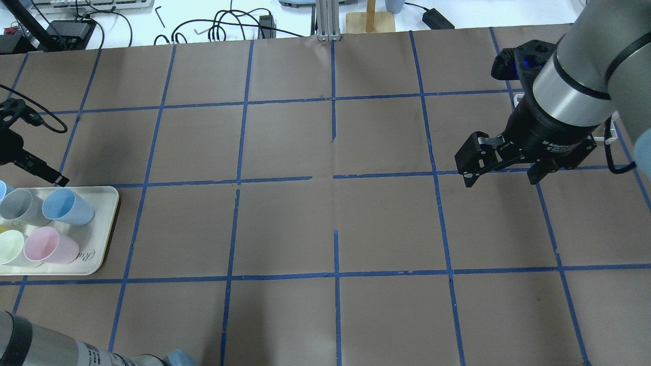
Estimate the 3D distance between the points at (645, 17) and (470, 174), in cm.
26.2
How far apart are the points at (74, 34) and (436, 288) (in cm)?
140.5
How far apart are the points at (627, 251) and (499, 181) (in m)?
0.29
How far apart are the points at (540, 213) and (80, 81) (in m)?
1.31
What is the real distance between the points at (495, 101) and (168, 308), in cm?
94.9
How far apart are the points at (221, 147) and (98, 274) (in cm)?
40.8
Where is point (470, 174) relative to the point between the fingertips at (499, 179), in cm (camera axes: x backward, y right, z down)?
3.1, -5.4, -0.6
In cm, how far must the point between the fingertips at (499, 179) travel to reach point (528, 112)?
16.4
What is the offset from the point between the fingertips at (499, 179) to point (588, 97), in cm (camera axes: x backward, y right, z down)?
20.3, -2.3, -6.8
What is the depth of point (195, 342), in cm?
74.3
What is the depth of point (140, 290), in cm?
79.6
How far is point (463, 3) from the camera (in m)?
1.21
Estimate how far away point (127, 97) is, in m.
1.03
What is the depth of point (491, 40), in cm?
103.7
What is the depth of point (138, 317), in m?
0.77
